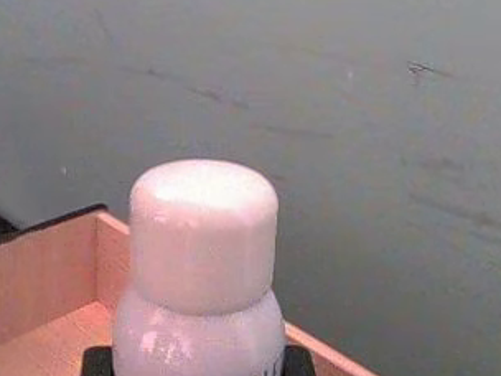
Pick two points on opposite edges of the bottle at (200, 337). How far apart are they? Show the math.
True size: about 3.8 cm
Opposite edges: (112, 337), (284, 337)
Size in the image = 284 - 112 = 172 px
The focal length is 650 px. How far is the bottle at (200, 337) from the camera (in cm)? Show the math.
Depth = focal length * true size / size in the image = 650 * 3.8 / 172 = 14.4 cm
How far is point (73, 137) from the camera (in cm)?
49.9
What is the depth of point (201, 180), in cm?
13.7
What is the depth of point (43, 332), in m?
0.325
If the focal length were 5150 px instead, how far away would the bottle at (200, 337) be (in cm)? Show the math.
Depth = focal length * true size / size in the image = 5150 * 3.8 / 172 = 113.8 cm
